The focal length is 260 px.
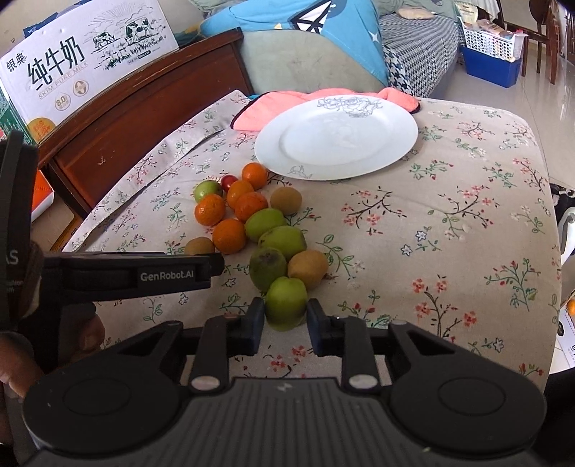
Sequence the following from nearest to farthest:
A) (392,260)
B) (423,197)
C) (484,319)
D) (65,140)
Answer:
(484,319), (392,260), (423,197), (65,140)

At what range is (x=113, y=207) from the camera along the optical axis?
14.18 inches

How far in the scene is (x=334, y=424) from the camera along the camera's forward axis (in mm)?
43

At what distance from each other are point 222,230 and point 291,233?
0.07 m

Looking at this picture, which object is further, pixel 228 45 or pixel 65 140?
pixel 228 45

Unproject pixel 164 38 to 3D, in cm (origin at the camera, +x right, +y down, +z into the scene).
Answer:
(-24.5, -42.1, 39.3)

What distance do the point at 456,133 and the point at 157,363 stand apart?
377mm

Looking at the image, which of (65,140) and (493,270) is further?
(65,140)

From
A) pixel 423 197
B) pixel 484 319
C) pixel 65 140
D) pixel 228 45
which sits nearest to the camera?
pixel 484 319

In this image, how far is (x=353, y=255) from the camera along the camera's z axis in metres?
0.20

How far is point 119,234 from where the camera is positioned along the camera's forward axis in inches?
13.09

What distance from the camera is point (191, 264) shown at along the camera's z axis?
5.86 inches

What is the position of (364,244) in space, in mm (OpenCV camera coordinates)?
(65, 2, 208)

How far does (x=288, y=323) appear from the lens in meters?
0.16

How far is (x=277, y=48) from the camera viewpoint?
45.5 centimetres

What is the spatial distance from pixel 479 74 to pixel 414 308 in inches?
72.60

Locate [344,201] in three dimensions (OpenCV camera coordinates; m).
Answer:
(0.056, -0.037, 0.241)

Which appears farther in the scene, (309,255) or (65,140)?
(65,140)

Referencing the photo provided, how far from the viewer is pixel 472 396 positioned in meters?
0.04

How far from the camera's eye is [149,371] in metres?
0.06

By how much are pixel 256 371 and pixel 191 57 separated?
0.53 m

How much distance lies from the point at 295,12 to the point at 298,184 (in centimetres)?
38.0

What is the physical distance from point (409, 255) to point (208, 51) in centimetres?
52.3
